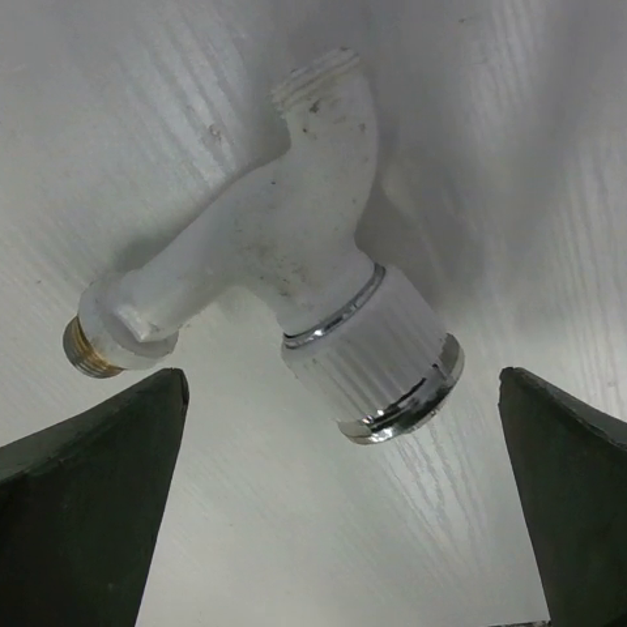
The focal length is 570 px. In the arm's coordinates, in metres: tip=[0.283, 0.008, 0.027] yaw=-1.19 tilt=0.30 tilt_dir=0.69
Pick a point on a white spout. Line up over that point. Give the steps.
White spout: pixel (374, 353)
Going straight down, the gripper lands at: (340, 378)
Gap right in the picture: about 0.009 m
Gap up in the picture: about 0.019 m
Picture right, in the arm's axes = (cos(yaw), sin(yaw)) = (cos(-1.19), sin(-1.19)) = (0.372, -0.928)
Picture up, in the arm's axes = (-sin(yaw), cos(yaw)) = (0.928, 0.372)
Move = gap right * picture right + gap up * picture up = 0.009 * (0.372, -0.928) + 0.019 * (0.928, 0.372) = (0.021, -0.001) m
Goal = tip + move = (0.283, 0.008) + (0.021, -0.001) = (0.304, 0.007) m
Length of the move = sqrt(0.021^2 + (-0.001)^2) = 0.021 m
Lined up before the move (within 0.02 m)? 0.021 >= 0.02, so no
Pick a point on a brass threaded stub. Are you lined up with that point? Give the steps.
Brass threaded stub: pixel (89, 362)
Going straight down, the gripper lands at: (340, 378)
Gap right in the picture: about -0.068 m
Gap up in the picture: about 0.002 m
Picture right, in the arm's axes = (cos(yaw), sin(yaw)) = (cos(-1.19), sin(-1.19)) = (0.372, -0.928)
Picture up, in the arm's axes = (-sin(yaw), cos(yaw)) = (0.928, 0.372)
Move = gap right * picture right + gap up * picture up = -0.068 * (0.372, -0.928) + 0.002 * (0.928, 0.372) = (-0.023, 0.064) m
Goal = tip + move = (0.283, 0.008) + (-0.023, 0.064) = (0.260, 0.072) m
Length of the move = sqrt((-0.023)^2 + 0.064^2) = 0.068 m
Lined up (within 0.02 m)? 0.068 >= 0.02, so no
